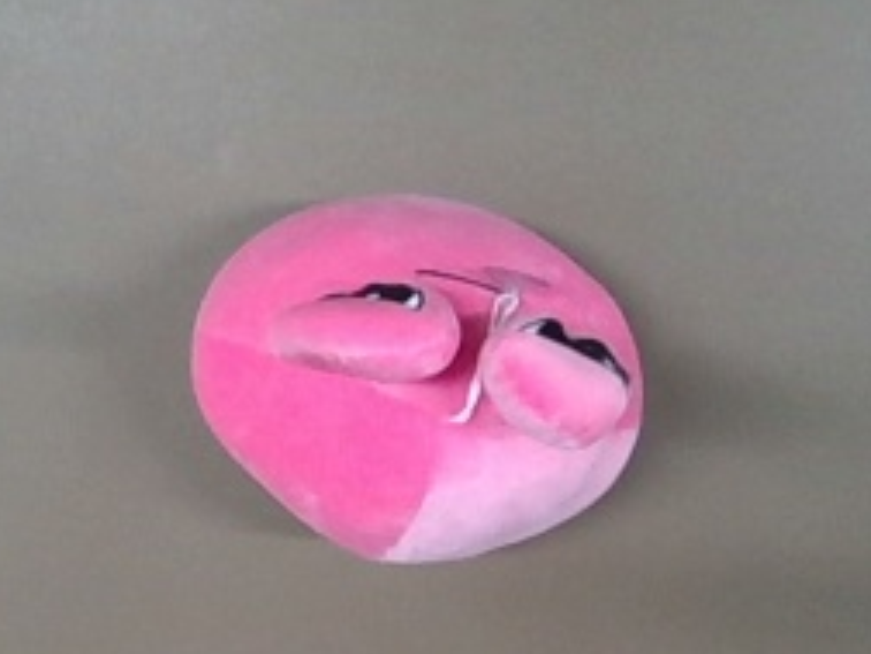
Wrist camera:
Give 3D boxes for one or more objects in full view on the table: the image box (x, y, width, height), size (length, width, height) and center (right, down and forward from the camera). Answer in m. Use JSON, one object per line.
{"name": "pink plush toy", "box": [194, 197, 449, 364], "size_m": [0.174, 0.135, 0.186], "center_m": [-0.011, 0.019, 0.538]}

